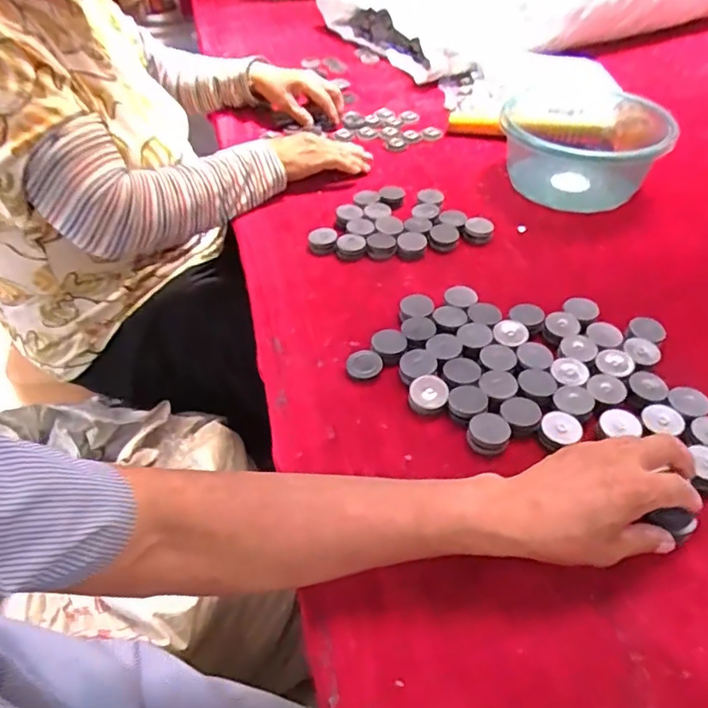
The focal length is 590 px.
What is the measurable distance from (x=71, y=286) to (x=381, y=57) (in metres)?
0.75

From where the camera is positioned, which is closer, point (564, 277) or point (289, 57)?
point (564, 277)

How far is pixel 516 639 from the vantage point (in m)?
0.37

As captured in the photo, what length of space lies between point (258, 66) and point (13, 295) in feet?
1.61

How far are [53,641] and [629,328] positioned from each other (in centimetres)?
56.8

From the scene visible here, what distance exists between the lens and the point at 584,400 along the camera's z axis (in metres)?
0.50

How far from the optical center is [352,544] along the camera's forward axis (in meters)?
0.37

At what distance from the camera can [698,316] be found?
22.88 inches

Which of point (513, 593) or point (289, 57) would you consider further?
point (289, 57)

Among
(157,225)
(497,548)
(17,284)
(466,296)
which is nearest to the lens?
(497,548)

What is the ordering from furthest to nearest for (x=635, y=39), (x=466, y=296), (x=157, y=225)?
1. (x=635, y=39)
2. (x=157, y=225)
3. (x=466, y=296)

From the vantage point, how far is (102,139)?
62.9cm

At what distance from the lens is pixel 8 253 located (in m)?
0.73

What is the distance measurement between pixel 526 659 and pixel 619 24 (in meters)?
1.19

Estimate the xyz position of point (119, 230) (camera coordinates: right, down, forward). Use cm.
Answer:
(-25.4, -13.4, 64.2)

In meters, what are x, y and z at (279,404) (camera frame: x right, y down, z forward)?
(-0.066, 0.045, 0.516)

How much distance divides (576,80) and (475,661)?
0.92 meters

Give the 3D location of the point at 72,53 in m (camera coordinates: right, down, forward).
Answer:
(-0.295, -0.316, 0.627)

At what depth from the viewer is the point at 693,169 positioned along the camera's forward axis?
822mm

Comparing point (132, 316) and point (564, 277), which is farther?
point (132, 316)

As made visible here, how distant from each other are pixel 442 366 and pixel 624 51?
939 millimetres

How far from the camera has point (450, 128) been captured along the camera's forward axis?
2.879 feet

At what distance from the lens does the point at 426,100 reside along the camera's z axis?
3.231 ft
